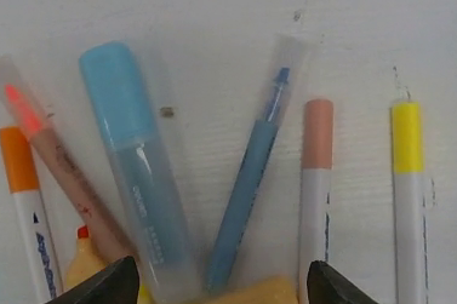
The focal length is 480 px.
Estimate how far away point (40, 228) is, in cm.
22.0
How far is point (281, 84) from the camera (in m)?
0.214
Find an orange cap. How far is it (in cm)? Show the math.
Position in the image: (16, 149)
Edges: (11, 127), (25, 191)
Apparent span = √((25 - 11)² + (191 - 127)²) = 66 px
Physical span ≈ 3.0 cm
Distance = focal length × physical span / apparent span = 480 × 3.0 / 66 = 21.8 cm
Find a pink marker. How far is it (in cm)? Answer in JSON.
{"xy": [318, 119], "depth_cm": 21.0}
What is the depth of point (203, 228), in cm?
22.1
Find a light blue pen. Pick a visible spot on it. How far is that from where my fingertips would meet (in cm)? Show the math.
Where the fingertips would meet: pixel (221, 273), depth ≈ 14.9 cm
Light blue pen: pixel (291, 49), depth ≈ 21.3 cm
Forward = object depth - fingertip depth = 21.3 - 14.9 = 6.4 cm
Right of the fingertips ≈ 2.9 cm
Down from the fingertips ≈ -9.4 cm
Straight-line distance = √(forward² + right² + down²) = √(6.4² + 2.9² + (-9.4)²) = 11.7 cm
